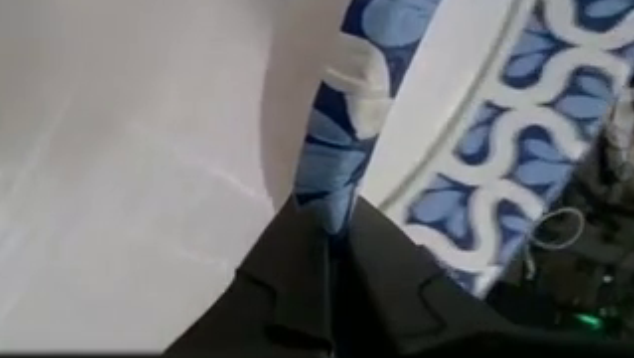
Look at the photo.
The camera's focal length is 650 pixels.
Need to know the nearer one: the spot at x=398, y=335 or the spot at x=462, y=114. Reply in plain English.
The spot at x=398, y=335 is nearer.

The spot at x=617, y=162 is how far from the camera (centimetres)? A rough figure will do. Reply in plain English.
It's 306 cm away.

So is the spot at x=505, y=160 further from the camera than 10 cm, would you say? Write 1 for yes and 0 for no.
1

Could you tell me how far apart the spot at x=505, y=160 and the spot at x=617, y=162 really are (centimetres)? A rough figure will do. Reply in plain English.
That's roughly 316 cm.

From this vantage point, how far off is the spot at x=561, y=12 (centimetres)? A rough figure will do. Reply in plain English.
Close to 17 cm.

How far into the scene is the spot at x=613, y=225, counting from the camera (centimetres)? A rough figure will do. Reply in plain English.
That's 299 cm.

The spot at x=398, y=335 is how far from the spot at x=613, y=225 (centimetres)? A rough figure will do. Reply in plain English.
That's roughly 320 cm.

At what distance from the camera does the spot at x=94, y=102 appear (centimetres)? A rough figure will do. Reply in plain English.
The spot at x=94, y=102 sits about 32 cm away.

